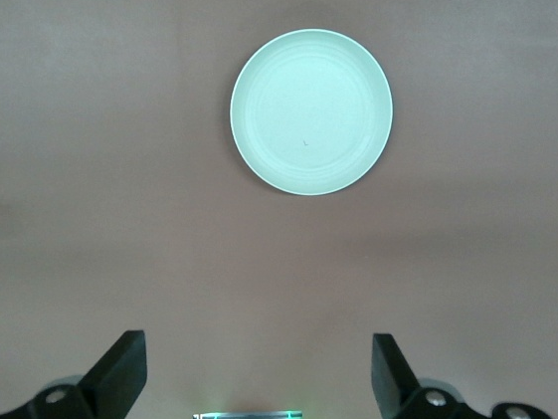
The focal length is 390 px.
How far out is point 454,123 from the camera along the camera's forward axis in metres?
0.553

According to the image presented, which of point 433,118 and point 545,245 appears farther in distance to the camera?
point 545,245

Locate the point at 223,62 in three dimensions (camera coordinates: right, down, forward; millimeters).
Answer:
(-77, -204, 529)

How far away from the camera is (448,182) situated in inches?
22.58

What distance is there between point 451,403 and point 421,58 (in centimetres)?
52.7

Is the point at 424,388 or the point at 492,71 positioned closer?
the point at 424,388

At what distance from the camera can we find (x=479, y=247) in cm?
59.8

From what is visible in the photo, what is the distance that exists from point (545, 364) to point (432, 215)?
13.93 inches

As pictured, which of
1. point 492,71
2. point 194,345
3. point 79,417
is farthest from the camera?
point 194,345

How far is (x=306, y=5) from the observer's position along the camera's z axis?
0.511 meters

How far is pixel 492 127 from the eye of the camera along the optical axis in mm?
554

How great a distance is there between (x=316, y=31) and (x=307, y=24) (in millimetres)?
20

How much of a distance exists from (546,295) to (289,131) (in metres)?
0.500

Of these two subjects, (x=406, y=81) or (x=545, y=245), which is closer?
(x=406, y=81)

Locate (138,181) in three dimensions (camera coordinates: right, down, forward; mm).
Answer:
(-207, -41, 571)

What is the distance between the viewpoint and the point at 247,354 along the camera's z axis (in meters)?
0.643

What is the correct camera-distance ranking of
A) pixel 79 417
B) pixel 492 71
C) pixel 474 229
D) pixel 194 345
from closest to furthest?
pixel 79 417 < pixel 492 71 < pixel 474 229 < pixel 194 345

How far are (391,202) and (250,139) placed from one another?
0.759 feet

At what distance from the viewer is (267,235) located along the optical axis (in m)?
0.591

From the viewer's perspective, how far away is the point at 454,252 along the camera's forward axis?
60.0 centimetres

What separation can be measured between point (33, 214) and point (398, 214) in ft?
1.811

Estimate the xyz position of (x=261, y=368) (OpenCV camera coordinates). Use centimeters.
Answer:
(-3.0, 26.7, 65.1)

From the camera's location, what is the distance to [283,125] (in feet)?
1.793
